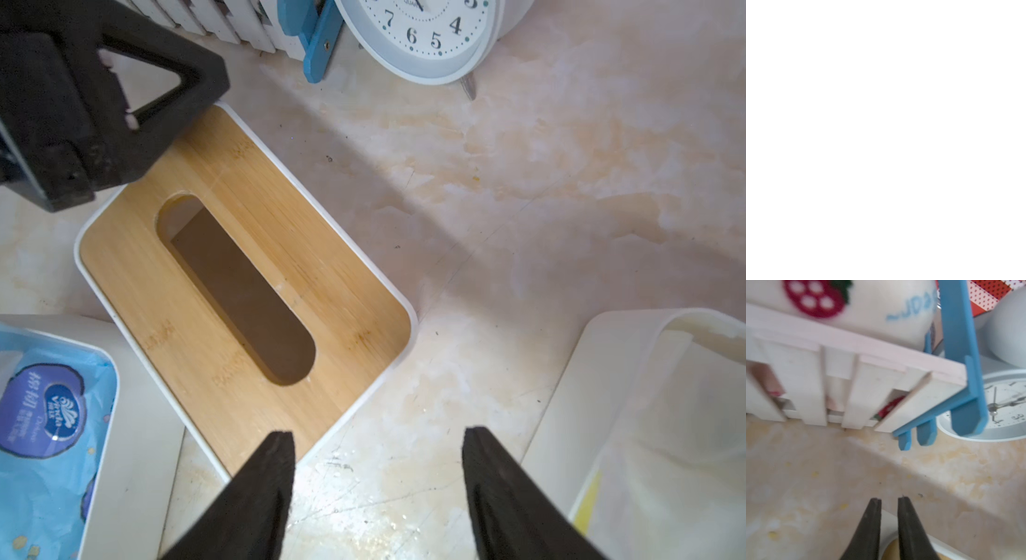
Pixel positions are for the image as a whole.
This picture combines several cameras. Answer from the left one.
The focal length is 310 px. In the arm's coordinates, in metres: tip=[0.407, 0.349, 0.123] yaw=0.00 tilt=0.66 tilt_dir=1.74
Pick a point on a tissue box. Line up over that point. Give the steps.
Tissue box: at (336, 290)
Going straight down, the gripper lands at: (396, 395)
Gap right in the image ≈ -0.024 m
Gap up in the image ≈ 0.053 m
Image right, in the arm's axes = (cos(yaw), sin(yaw)) = (cos(0.00), sin(0.00)) = (1.000, 0.000)
Image up, in the arm's axes = (-sin(yaw), cos(yaw)) = (0.000, 1.000)
Move = gap right · image right + gap up · image up = -0.024 · (1.000, 0.000) + 0.053 · (0.000, 1.000) = (-0.024, 0.053) m
Goal = tip + move = (0.407, 0.349) + (-0.024, 0.053) = (0.383, 0.402) m
Distance to move = √((-0.024)² + 0.053²) = 0.058 m
Already lined up (within 0.02 m)? 0.058 ≥ 0.02, so no
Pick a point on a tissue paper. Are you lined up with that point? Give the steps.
Tissue paper: at (36, 427)
Going straight down, the gripper lands at: (396, 395)
Gap right in the image ≈ -0.186 m
Gap up in the image ≈ -0.011 m
Image right, in the arm's axes = (cos(yaw), sin(yaw)) = (cos(0.00), sin(0.00)) = (1.000, 0.000)
Image up, in the arm's axes = (-sin(yaw), cos(yaw)) = (0.000, 1.000)
Move = gap right · image right + gap up · image up = -0.186 · (1.000, 0.000) + (-0.011) · (0.000, 1.000) = (-0.186, -0.011) m
Goal = tip + move = (0.407, 0.349) + (-0.186, -0.011) = (0.221, 0.338) m
Distance to move = √((-0.186)² + (-0.011)²) = 0.186 m
Lined up (within 0.02 m)? 0.186 ≥ 0.02, so no
